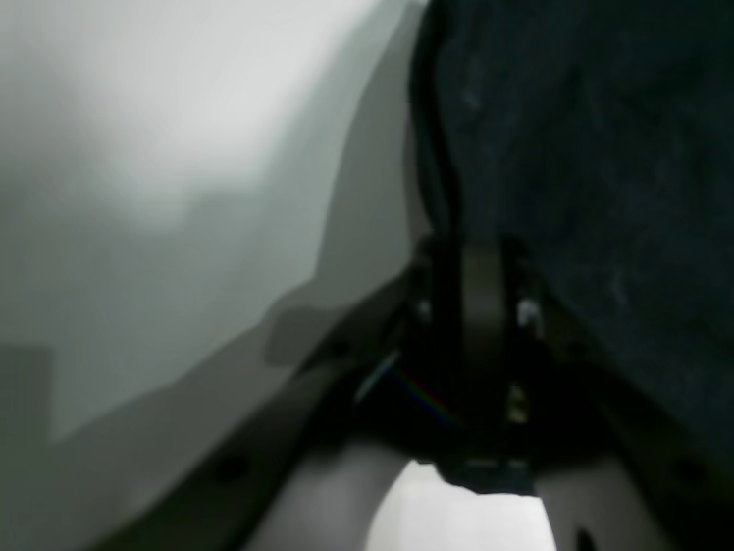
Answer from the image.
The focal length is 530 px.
Depth estimate for the spot at pixel [682, 285], please. No need to be exact.

0.13 m.

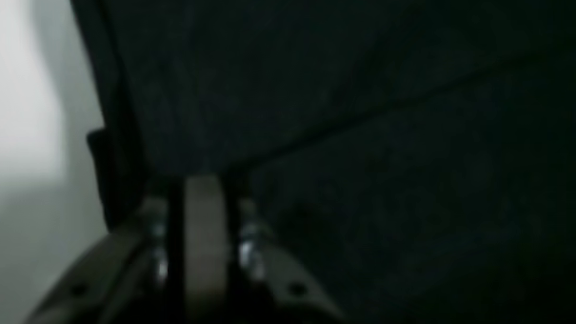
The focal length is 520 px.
Depth estimate for the spot at pixel [398, 3], please. No need to be exact.

0.17 m.

